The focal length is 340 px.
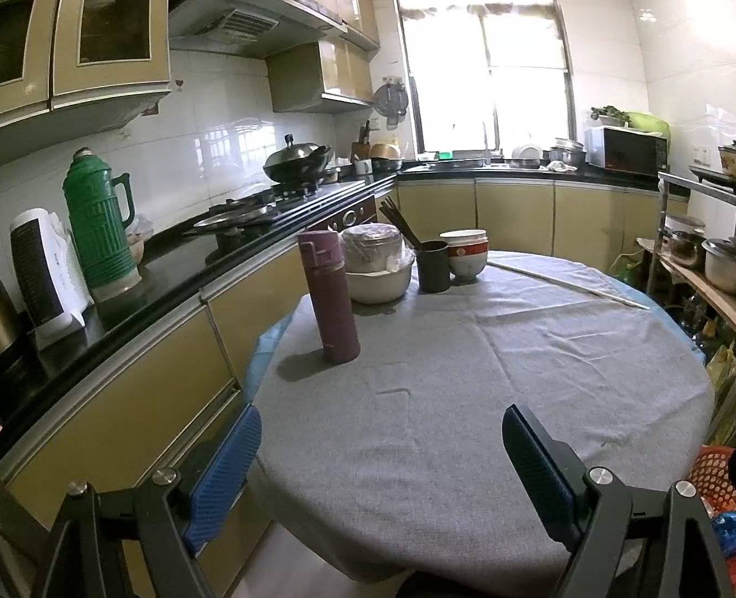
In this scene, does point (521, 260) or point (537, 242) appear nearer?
point (521, 260)

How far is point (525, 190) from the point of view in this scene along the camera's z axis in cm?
152.8

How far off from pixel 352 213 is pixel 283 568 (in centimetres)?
123.2

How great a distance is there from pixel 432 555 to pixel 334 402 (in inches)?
10.55

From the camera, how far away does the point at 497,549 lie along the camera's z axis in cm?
23.8

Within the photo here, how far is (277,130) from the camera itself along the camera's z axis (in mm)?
1651

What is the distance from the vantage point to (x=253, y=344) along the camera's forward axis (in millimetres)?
768

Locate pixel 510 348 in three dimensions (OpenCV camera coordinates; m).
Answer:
(0.238, 0.082, 0.525)

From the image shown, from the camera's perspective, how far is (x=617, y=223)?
1.387 metres

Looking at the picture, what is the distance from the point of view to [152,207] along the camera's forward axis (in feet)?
3.292

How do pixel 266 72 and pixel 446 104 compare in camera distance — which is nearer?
pixel 266 72

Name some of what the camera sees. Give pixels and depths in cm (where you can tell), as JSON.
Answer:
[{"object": "bright window", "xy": [482, 55]}, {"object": "chopstick holder", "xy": [434, 266], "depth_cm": 73.9}, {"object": "grey-clothed round table", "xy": [490, 378], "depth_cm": 46.8}, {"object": "purple flask", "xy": [329, 296], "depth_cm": 51.6}]

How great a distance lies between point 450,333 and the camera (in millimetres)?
596

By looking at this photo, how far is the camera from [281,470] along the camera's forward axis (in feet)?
1.200

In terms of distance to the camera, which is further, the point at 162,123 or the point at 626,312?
the point at 162,123

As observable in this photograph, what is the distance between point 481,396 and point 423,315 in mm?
258

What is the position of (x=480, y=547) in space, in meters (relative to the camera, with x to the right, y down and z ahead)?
(0.106, 0.237, 0.244)

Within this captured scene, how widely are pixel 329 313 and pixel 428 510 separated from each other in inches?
12.88
